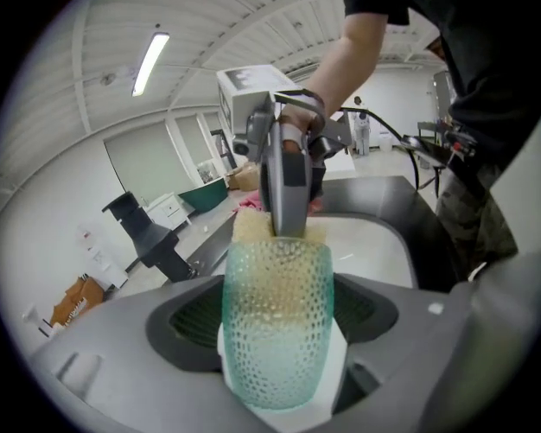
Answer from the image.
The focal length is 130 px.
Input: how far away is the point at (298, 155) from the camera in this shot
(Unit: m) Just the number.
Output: 0.102
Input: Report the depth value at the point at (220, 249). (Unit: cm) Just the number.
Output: 26.7
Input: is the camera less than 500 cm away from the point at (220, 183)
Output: yep
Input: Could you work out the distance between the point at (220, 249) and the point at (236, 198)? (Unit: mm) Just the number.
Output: 2916
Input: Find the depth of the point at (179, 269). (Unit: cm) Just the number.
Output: 18.9
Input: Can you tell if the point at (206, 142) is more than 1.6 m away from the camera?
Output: yep
